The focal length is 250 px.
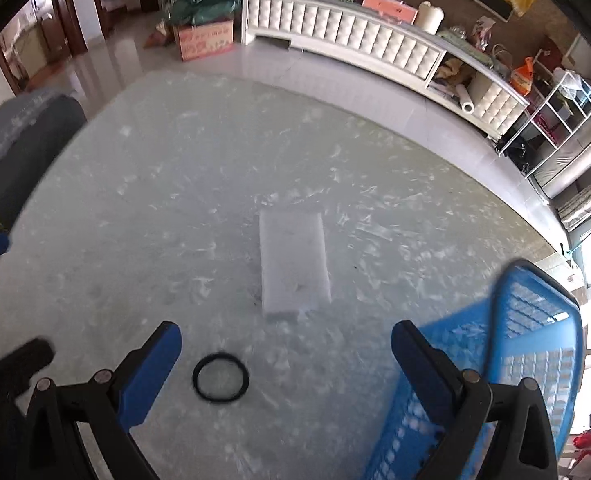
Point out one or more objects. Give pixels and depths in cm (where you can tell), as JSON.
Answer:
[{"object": "blue plastic laundry basket", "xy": [531, 339]}, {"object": "marble table", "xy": [163, 200], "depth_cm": 21.8}, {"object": "black ring", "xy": [221, 377]}, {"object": "flat white folded sheet", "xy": [294, 262], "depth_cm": 19.4}]

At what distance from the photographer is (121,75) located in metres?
1.050

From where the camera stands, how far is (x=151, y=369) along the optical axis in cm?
6.9

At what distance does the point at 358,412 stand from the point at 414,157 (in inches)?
11.76

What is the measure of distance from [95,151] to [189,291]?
24.0cm

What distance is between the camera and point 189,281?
0.191 m

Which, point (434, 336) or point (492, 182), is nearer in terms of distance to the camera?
point (434, 336)

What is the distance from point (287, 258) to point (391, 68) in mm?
1446

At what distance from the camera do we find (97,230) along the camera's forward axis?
19.5 centimetres

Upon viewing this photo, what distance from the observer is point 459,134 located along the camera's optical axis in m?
1.122

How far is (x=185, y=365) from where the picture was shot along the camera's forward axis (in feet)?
0.532

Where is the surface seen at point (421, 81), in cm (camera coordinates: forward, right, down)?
(109.0, 72.0, -90.8)

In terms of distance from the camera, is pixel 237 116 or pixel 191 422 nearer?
pixel 191 422

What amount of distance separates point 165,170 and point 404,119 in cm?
118.8

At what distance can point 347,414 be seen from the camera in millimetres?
162

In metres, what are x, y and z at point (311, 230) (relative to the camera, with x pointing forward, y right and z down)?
(0.202, 0.013, -0.007)

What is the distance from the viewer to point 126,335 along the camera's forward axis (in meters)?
0.163

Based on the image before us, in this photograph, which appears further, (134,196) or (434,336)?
(134,196)
